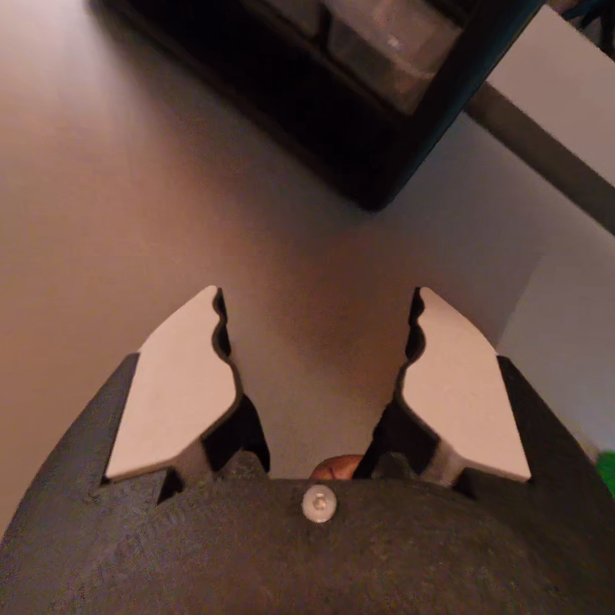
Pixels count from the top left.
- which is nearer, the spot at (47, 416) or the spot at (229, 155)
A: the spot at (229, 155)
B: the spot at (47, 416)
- B
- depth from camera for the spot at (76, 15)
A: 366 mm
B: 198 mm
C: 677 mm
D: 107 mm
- B
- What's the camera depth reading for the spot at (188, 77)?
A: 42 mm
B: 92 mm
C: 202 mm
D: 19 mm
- C
